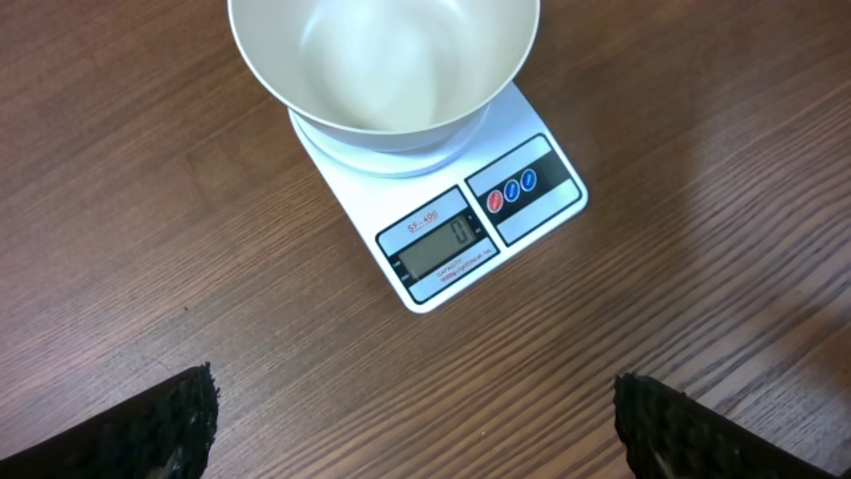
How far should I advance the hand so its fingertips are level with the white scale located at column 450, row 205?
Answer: 20.4 cm
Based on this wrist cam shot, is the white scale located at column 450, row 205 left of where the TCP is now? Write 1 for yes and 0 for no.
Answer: 0
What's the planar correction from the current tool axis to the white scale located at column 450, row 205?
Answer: 1.6 cm right, 3.6 cm down
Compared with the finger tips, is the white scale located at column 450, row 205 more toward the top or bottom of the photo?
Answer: top
